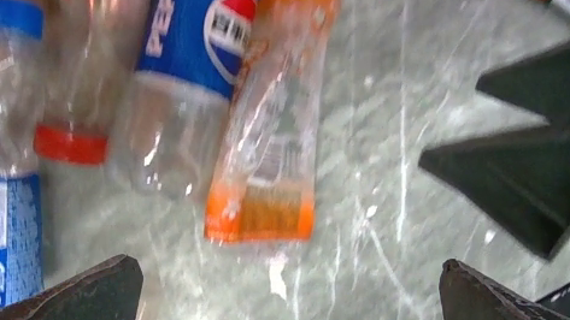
Input: Quick check: is the hand left or right of the bottle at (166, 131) in the frame?
Output: Right.
Input: Would the gripper fingertips overshoot the bottle given a forward move of 20 centimeters?
Output: Yes.
